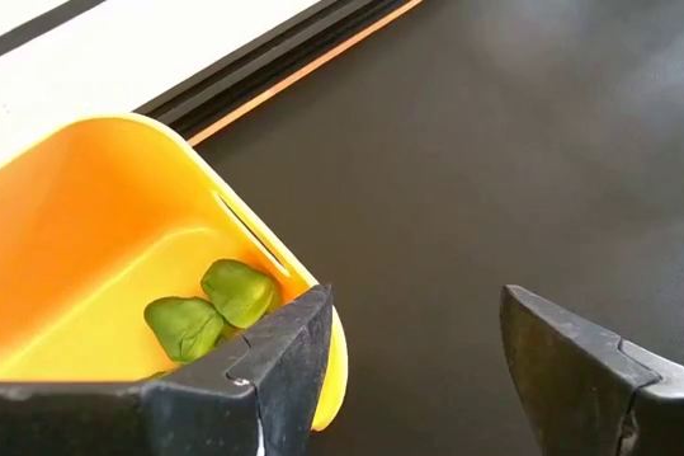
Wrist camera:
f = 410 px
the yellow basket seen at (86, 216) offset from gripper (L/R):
Left: 5.6 inches
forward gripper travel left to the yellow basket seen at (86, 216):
3.1 inches
